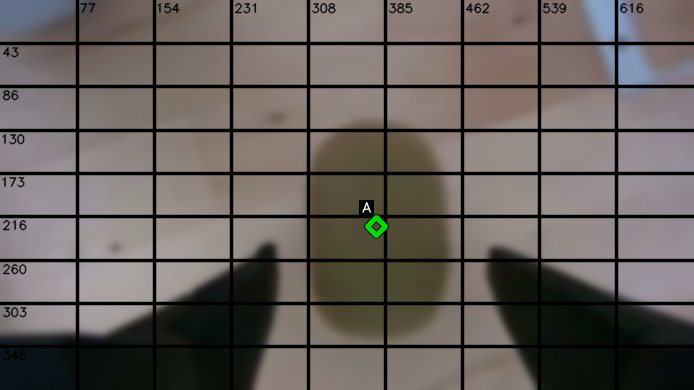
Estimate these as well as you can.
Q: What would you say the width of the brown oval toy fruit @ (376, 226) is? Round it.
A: 6 centimeters
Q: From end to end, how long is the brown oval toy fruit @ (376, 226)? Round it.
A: 9 centimeters
